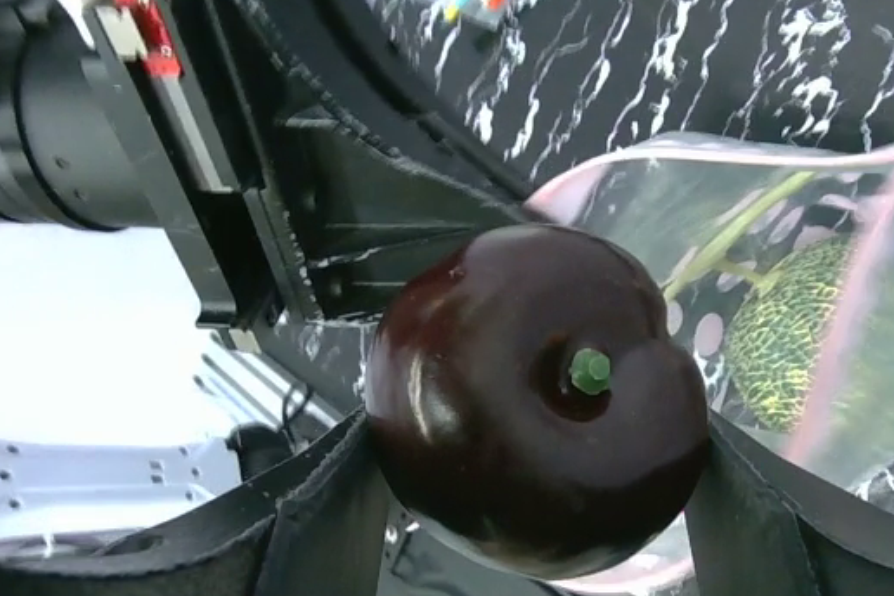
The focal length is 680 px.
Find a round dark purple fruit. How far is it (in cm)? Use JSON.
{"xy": [536, 408], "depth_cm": 10.5}
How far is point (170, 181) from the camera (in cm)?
15.2
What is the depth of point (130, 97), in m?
0.139
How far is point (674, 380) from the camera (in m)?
0.113
